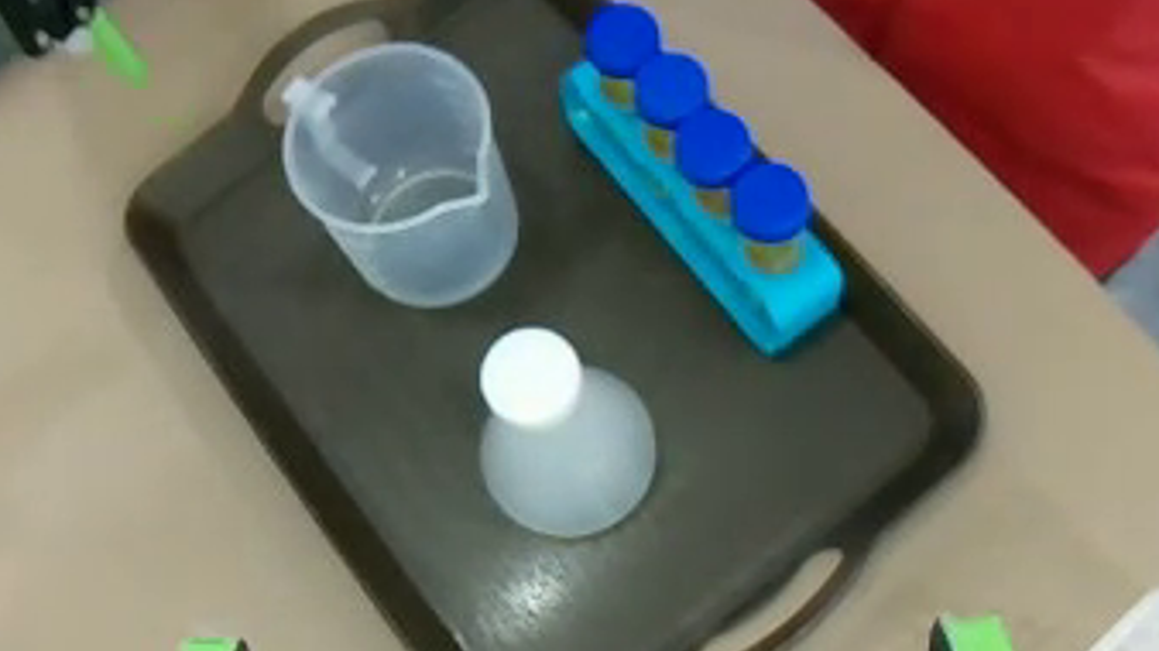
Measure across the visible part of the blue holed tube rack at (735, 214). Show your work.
Real size: about 16.9 cm
Edge pixels: (588, 38), (825, 317)
Apparent size = sqrt((825 - 588)^2 + (317 - 38)^2) = 366 px
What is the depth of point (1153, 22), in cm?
52.9
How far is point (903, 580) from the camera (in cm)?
56.9
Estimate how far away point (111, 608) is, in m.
0.607
